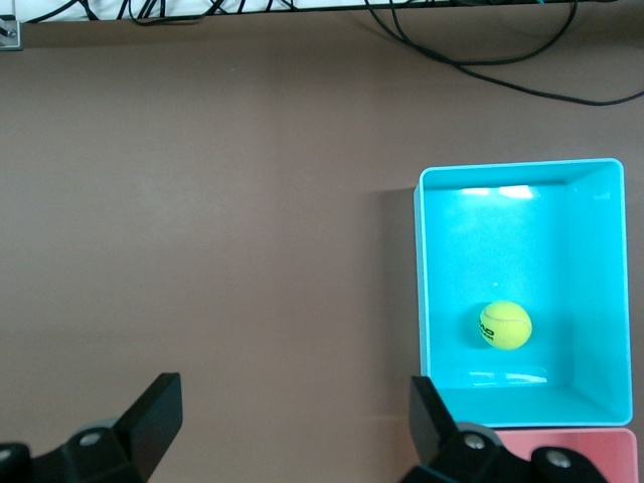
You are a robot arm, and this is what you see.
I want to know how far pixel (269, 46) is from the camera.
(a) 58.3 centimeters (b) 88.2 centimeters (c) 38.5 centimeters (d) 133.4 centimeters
a
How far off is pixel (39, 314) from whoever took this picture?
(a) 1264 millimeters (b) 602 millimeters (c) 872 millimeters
b
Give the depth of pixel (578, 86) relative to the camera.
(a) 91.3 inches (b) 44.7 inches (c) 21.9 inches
c
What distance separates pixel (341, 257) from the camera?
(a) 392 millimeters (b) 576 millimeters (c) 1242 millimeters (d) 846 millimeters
b
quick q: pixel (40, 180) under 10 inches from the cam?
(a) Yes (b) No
b
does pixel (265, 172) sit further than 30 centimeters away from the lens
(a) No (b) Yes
b
